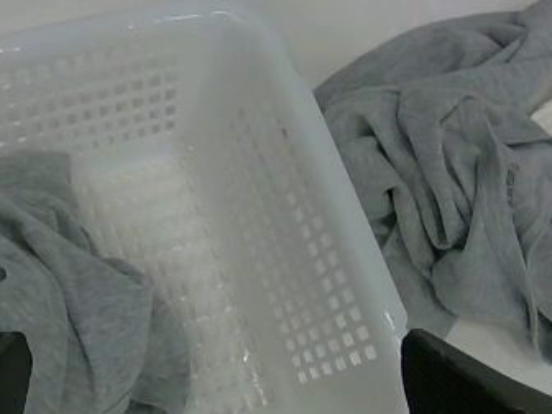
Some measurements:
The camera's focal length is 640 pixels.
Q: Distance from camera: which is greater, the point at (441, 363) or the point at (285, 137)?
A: the point at (285, 137)
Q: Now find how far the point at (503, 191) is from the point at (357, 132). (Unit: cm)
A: 9.1 centimetres
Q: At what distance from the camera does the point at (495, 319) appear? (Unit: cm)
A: 41.9 centimetres
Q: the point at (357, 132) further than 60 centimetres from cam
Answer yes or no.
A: no
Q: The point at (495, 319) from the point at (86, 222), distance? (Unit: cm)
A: 26.7 centimetres
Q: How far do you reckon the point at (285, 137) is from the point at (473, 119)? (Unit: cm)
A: 11.4 centimetres
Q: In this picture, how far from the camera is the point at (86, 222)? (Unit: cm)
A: 39.8 centimetres
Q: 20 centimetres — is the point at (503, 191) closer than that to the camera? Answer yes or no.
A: no
